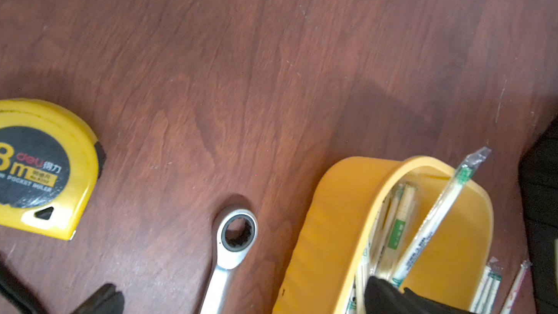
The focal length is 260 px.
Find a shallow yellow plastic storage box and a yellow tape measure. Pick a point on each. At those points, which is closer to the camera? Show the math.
Shallow yellow plastic storage box: at (353, 187), depth ≈ 18.2 cm
Yellow tape measure: at (18, 162), depth ≈ 11.1 cm
Depths: 11.1 < 18.2
Closer: yellow tape measure
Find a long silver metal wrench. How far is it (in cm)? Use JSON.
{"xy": [230, 250], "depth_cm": 17.9}
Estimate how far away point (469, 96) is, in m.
0.296
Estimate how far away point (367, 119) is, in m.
0.232
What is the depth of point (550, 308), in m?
0.435
